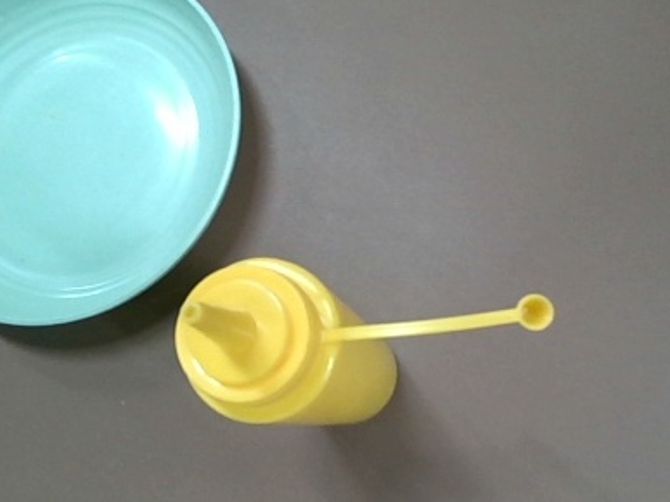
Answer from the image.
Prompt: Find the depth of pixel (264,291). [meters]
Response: 0.179 m

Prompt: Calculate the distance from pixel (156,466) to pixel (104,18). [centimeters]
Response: 24.5 cm

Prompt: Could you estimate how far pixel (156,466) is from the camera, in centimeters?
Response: 32.9 cm

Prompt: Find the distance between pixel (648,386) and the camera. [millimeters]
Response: 291 mm

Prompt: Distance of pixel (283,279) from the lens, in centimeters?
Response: 18.2 cm

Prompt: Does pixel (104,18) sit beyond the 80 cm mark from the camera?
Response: nope

